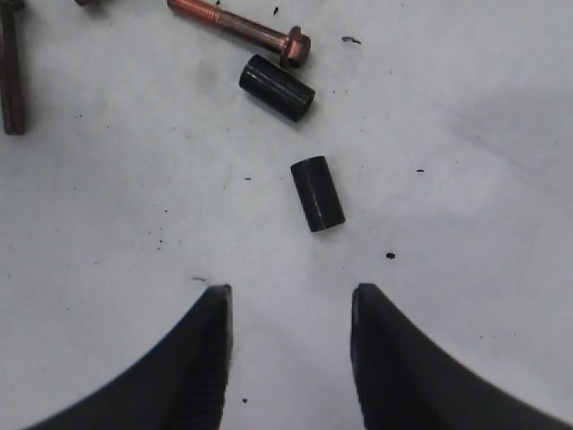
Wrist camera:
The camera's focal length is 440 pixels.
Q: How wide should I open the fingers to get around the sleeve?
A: About 1.8 cm.
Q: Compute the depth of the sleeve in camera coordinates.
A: About 20.9 cm.
